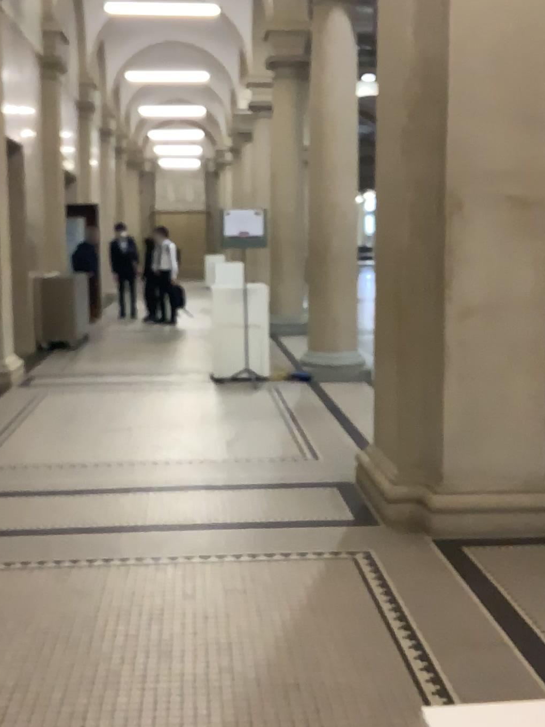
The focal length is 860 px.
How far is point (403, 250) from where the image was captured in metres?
4.60

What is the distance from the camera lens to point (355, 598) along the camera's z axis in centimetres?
372

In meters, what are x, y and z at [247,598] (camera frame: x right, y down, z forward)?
(-0.11, 0.99, 3.70)

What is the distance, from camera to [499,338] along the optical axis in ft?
14.5

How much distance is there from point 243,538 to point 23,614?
1249 millimetres

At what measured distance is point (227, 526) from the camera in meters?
4.56

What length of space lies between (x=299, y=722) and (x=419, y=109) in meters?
3.04

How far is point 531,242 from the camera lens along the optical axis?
4.41 m

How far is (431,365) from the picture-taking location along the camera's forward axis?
4.62 meters

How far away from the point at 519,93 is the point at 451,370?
1431mm

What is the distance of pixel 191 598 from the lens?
3.68m

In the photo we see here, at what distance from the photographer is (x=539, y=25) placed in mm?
4281

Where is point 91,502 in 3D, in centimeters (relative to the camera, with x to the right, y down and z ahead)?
(-102, 78, 486)

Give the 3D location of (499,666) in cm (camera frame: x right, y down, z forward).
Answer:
(81, 108, 318)

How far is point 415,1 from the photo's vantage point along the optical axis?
14.2 feet
